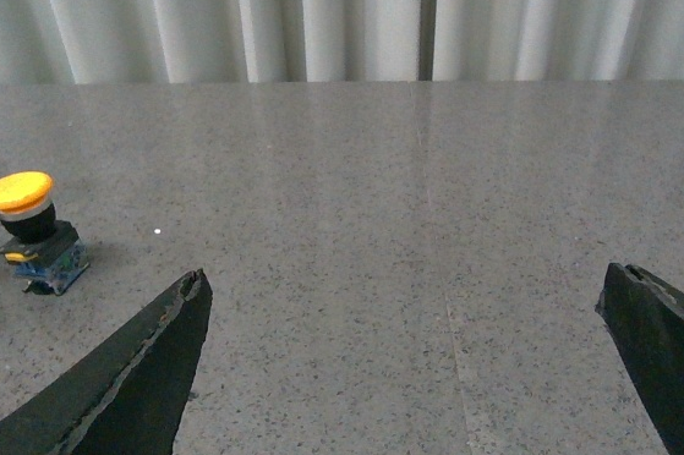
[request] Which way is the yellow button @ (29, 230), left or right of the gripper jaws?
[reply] left
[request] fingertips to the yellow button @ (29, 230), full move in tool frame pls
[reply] 20.5 cm to the left / 10.7 cm down / 16.0 cm forward
